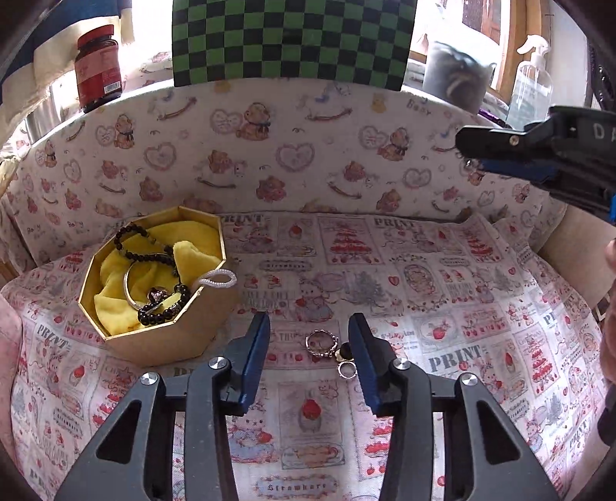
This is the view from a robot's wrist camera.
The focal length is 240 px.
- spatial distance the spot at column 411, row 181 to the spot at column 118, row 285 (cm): 29.6
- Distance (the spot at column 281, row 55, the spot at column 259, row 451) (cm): 24.7
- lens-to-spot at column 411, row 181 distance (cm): 23.4
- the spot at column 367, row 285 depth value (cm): 18.7
